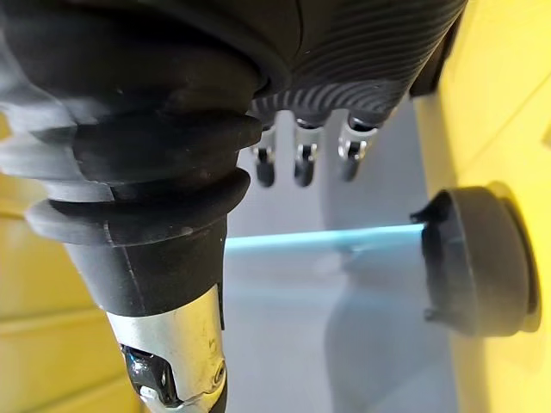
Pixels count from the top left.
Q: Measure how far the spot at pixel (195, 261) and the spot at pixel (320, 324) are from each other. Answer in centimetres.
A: approx. 79.6 cm
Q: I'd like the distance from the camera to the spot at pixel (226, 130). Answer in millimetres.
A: approx. 67 mm
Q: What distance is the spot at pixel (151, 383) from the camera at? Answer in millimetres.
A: approx. 92 mm
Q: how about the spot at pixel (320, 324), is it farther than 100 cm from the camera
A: no
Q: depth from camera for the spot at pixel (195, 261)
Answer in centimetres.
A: approx. 7.7 cm
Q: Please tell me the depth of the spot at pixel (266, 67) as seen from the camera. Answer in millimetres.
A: approx. 67 mm
